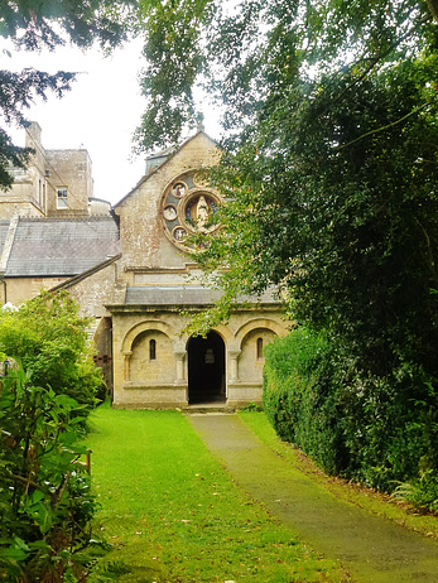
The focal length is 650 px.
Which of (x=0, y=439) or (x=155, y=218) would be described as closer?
(x=0, y=439)

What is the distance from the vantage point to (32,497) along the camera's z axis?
8.04 ft

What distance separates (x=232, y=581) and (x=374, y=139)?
22.0 ft

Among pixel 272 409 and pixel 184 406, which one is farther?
pixel 184 406

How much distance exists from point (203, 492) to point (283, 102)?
21.2ft

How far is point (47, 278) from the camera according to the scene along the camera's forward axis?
31.1 m

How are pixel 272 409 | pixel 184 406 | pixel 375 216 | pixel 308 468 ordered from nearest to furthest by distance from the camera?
pixel 375 216 < pixel 308 468 < pixel 272 409 < pixel 184 406

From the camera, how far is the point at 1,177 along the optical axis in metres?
5.33

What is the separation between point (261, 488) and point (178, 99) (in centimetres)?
671

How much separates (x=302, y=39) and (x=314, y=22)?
1.56ft

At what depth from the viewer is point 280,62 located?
1039 centimetres

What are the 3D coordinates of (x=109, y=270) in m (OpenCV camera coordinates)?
(-4.65, -0.88, 27.23)

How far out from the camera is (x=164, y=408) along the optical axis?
79.8 feet

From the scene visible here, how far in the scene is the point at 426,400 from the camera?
31.3 ft

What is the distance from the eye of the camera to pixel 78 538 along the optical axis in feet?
10.2

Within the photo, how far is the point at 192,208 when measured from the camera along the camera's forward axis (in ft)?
92.5

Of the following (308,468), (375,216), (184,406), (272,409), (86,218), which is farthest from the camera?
(86,218)

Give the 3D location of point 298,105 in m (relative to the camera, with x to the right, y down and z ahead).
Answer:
(1.22, -2.86, 9.86)

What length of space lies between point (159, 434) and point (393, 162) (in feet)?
37.0

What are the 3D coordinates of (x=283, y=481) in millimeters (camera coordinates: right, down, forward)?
(1182, 3492, 11987)

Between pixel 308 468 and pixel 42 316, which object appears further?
pixel 42 316

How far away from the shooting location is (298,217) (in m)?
10.2

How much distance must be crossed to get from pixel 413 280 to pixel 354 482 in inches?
159
